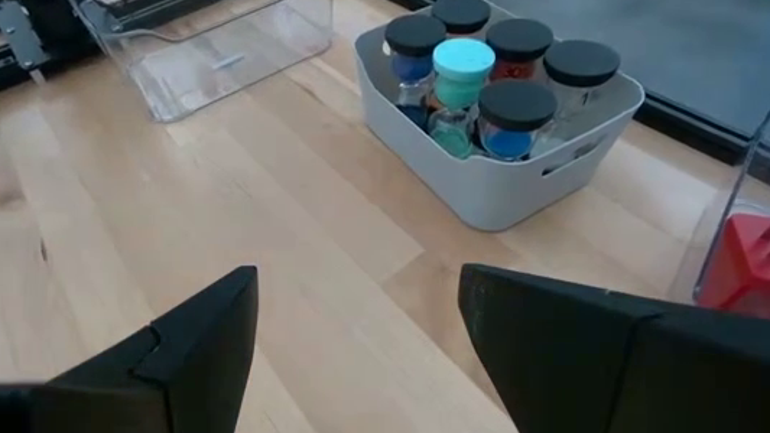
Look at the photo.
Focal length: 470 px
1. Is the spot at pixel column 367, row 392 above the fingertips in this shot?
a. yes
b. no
b.
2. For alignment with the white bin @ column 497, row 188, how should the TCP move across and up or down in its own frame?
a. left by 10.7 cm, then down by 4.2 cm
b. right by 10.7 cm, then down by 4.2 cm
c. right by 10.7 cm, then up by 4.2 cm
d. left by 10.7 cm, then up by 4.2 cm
b.
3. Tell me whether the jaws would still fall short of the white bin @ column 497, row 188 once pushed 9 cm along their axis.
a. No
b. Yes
b.
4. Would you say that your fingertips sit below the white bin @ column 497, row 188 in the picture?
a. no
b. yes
b.
